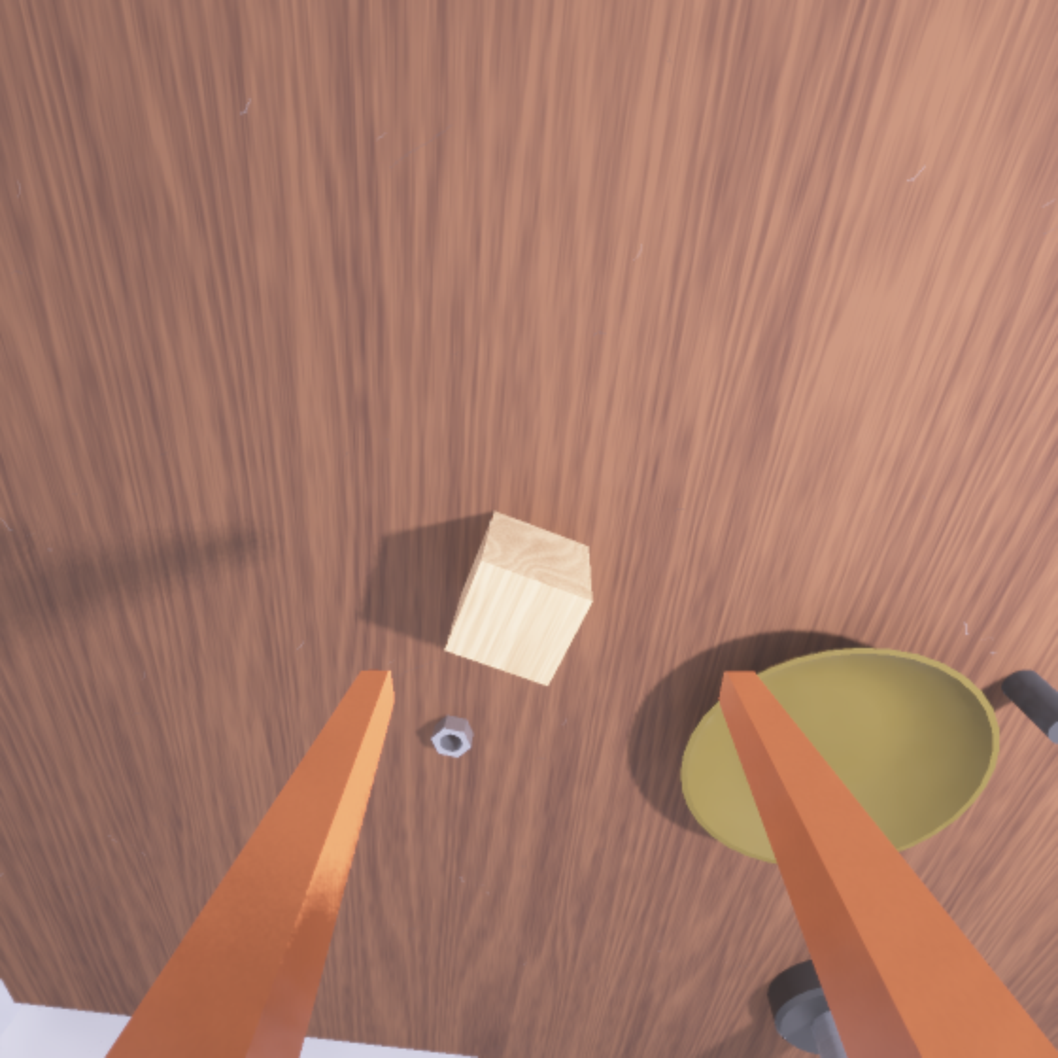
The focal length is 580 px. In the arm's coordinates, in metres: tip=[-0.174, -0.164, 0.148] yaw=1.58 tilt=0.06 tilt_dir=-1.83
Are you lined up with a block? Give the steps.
Block: pixel (522, 599)
Going straight down, the gripper lands at: (561, 459)
Error right in the picture ~ -0.014 m
Error up in the picture ~ -0.043 m
Picture right, in the arm's axes = (cos(yaw), sin(yaw)) = (cos(1.58), sin(1.58)) = (-0.009, 1.000)
Picture up, in the arm's axes = (-sin(yaw), cos(yaw)) = (-1.000, -0.009)
Move = error right * picture right + error up * picture up = -0.014 * (-0.009, 1.000) + (-0.043) * (-1.000, -0.009) = (0.043, -0.014) m
New position = tip + move = (-0.174, -0.164) + (0.043, -0.014) = (-0.131, -0.178) m
Distance to move = sqrt(0.043**2 + (-0.014)**2) = 0.045 m
Lined up (within 0.02 m)? 0.045 >= 0.02, so no
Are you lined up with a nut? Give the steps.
Nut: pixel (452, 743)
Going straight down, the gripper lands at: (561, 459)
Error right in the picture ~ -0.057 m
Error up in the picture ~ -0.167 m
Picture right, in the arm's axes = (cos(yaw), sin(yaw)) = (cos(1.58), sin(1.58)) = (-0.009, 1.000)
Picture up, in the arm's axes = (-sin(yaw), cos(yaw)) = (-1.000, -0.009)
Move = error right * picture right + error up * picture up = -0.057 * (-0.009, 1.000) + (-0.167) * (-1.000, -0.009) = (0.168, -0.055) m
New position = tip + move = (-0.174, -0.164) + (0.168, -0.055) = (-0.006, -0.219) m
Distance to move = sqrt(0.168**2 + (-0.055)**2) = 0.177 m
Lined up (within 0.02 m)? 0.177 >= 0.02, so no
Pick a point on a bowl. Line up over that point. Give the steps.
Bowl: pixel (871, 737)
Going straight down, the gripper lands at: (561, 459)
Error right in the picture ~ 0.169 m
Error up in the picture ~ -0.150 m
Picture right, in the arm's axes = (cos(yaw), sin(yaw)) = (cos(1.58), sin(1.58)) = (-0.009, 1.000)
Picture up, in the arm's axes = (-sin(yaw), cos(yaw)) = (-1.000, -0.009)
Move = error right * picture right + error up * picture up = 0.169 * (-0.009, 1.000) + (-0.150) * (-1.000, -0.009) = (0.148, 0.170) m
New position = tip + move = (-0.174, -0.164) + (0.148, 0.170) = (-0.026, 0.006) m
Distance to move = sqrt(0.148**2 + 0.170**2) = 0.225 m
Lined up already (within 0.02 m)? 0.225 >= 0.02, so no
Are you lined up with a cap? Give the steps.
Cap: pixel (1034, 699)
Going straight down, the gripper lands at: (561, 459)
Error right in the picture ~ 0.227 m
Error up in the picture ~ -0.108 m
Picture right, in the arm's axes = (cos(yaw), sin(yaw)) = (cos(1.58), sin(1.58)) = (-0.009, 1.000)
Picture up, in the arm's axes = (-sin(yaw), cos(yaw)) = (-1.000, -0.009)
Move = error right * picture right + error up * picture up = 0.227 * (-0.009, 1.000) + (-0.108) * (-1.000, -0.009) = (0.106, 0.228) m
New position = tip + move = (-0.174, -0.164) + (0.106, 0.228) = (-0.068, 0.064) m
Distance to move = sqrt(0.106**2 + 0.228**2) = 0.251 m
Lined up (within 0.02 m)? 0.251 >= 0.02, so no
